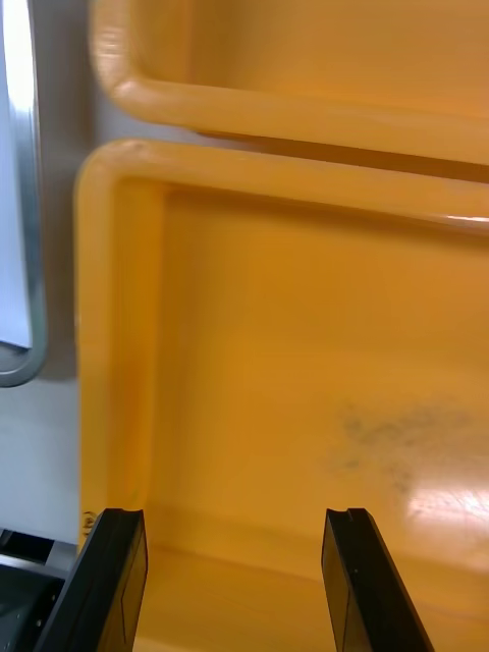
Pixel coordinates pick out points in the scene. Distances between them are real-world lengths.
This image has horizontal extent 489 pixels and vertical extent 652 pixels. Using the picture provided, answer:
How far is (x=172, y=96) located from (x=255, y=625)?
0.32 metres

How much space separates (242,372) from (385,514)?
0.14m

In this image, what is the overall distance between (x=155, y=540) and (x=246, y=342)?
180 millimetres

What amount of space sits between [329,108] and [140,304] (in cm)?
13.7

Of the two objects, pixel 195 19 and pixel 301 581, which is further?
pixel 301 581

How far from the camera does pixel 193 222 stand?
0.23 metres

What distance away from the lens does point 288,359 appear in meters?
0.25

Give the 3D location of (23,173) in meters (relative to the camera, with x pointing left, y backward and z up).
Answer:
(0.112, -0.211, 0.080)

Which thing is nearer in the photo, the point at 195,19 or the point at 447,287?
the point at 195,19

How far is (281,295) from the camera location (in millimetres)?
237

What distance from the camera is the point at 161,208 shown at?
229mm

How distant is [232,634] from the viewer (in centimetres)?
26.2

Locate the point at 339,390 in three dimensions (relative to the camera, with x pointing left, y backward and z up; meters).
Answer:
(-0.065, -0.250, -0.040)

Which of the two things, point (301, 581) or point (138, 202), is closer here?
point (138, 202)

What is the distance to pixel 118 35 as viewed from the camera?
148mm

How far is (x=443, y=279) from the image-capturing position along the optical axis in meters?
0.22

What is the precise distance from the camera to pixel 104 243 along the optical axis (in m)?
0.17

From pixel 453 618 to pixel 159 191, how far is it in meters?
0.36

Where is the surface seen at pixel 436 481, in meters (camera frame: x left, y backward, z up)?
(-0.131, -0.260, -0.102)

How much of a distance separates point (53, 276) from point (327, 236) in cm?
16.6

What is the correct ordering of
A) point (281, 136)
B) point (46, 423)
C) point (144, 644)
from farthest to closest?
point (46, 423) → point (144, 644) → point (281, 136)

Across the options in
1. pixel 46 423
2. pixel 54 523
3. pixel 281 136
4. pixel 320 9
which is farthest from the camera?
pixel 54 523

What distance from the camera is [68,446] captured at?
29.7 cm
